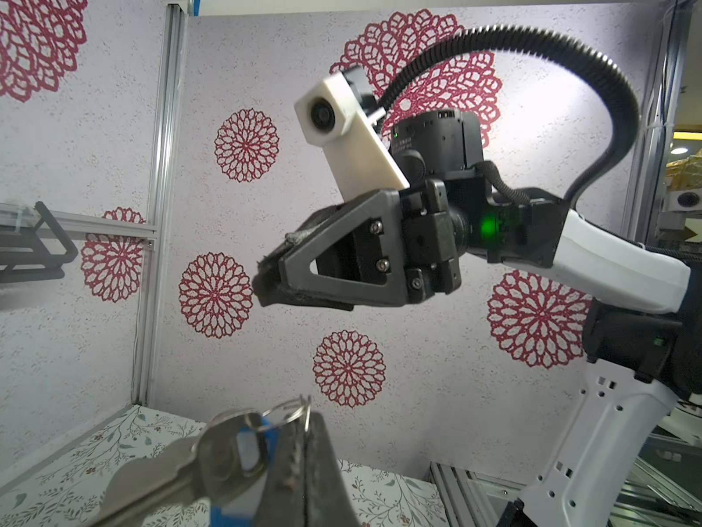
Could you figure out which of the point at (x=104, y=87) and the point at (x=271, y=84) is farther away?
The point at (x=271, y=84).
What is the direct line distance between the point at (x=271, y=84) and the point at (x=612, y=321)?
73.4 centimetres.
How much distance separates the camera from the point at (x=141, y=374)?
69.2 centimetres.
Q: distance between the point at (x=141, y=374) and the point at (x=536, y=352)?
92.9 centimetres.
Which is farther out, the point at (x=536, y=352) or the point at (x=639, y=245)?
The point at (x=536, y=352).
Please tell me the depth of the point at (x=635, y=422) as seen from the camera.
36.9 centimetres.
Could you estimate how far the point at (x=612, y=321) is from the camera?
40.0 centimetres.
